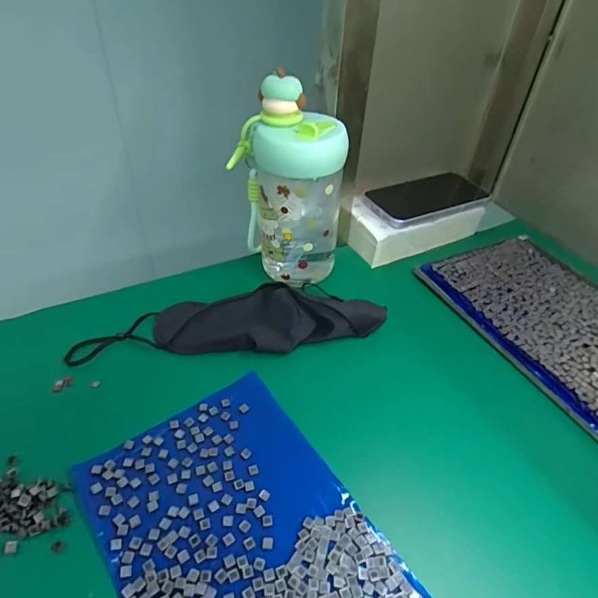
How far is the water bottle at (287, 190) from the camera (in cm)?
42.6
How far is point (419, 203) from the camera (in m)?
0.523
